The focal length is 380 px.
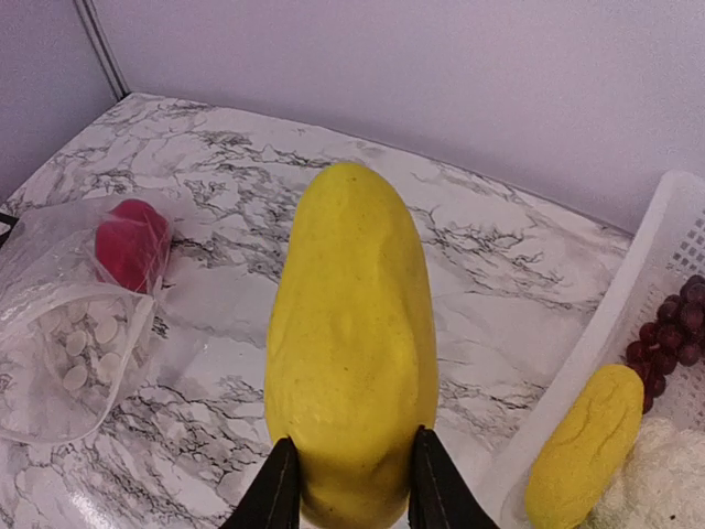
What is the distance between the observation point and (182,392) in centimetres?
28.2

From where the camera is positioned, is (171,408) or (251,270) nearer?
(171,408)

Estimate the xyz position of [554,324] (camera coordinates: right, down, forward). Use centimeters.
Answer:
(17.7, 5.3, 28.3)

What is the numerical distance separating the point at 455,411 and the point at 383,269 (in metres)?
0.200

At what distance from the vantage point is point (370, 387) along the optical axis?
85mm

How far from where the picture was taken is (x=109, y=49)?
632 millimetres

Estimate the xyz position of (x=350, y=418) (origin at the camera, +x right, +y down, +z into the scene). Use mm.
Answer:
(2, 36, 82)

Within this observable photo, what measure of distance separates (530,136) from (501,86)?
6.0 centimetres

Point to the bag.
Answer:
(77, 320)

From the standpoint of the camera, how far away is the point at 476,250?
337mm

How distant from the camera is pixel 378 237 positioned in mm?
104

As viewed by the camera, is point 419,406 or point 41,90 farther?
point 41,90

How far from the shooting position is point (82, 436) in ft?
0.845

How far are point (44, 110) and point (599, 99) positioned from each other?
3.042 ft

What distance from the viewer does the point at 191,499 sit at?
0.229 m

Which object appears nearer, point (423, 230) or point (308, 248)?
point (308, 248)

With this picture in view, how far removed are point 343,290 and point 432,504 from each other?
55 millimetres

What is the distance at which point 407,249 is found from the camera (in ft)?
0.364
